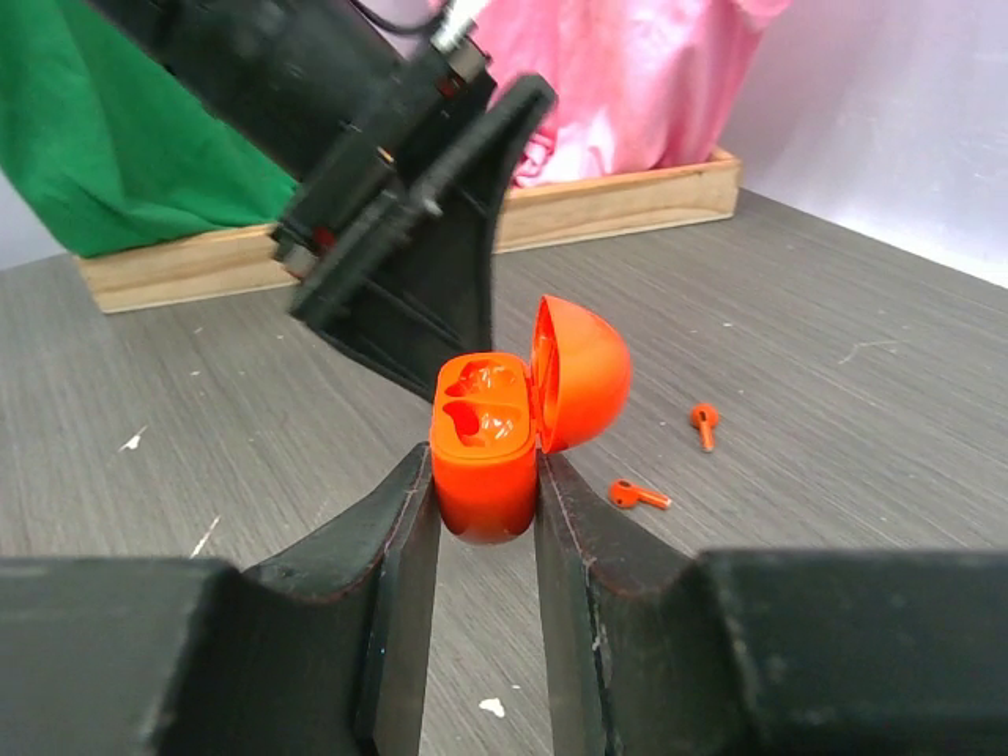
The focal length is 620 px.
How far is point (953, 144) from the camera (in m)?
0.500
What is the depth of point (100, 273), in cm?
47.7
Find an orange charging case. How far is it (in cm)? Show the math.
Pixel: (501, 408)
Endpoints: (439, 503), (593, 314)
Apparent size = √((593 - 439)² + (503 - 314)²) = 244 px
Real size ≈ 4.7 cm
Distance = focal length · real size / apparent size = 620 · 4.7 / 244 = 11.9 cm
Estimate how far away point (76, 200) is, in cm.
42.4
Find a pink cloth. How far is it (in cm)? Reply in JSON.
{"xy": [646, 74], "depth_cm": 50.1}
